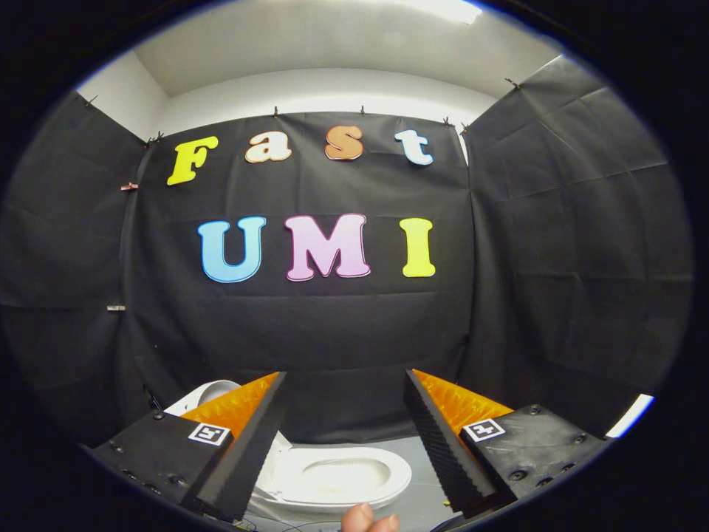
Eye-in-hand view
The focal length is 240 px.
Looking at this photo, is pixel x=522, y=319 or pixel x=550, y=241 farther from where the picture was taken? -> pixel x=522, y=319
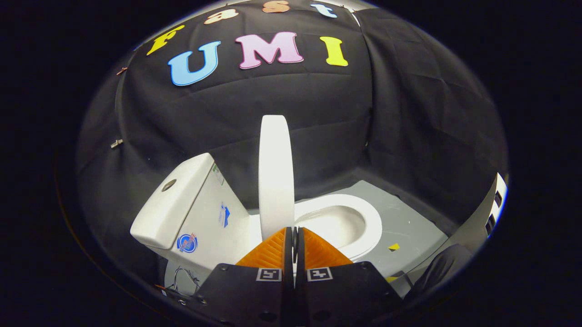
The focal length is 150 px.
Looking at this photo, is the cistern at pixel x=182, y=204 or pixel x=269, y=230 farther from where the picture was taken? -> the cistern at pixel x=182, y=204
